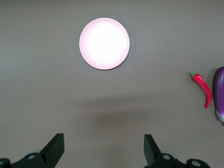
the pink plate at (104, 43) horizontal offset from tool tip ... Left 1.0 in
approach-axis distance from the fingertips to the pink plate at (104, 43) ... 15.6 in
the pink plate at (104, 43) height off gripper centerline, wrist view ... Up 7.8 in
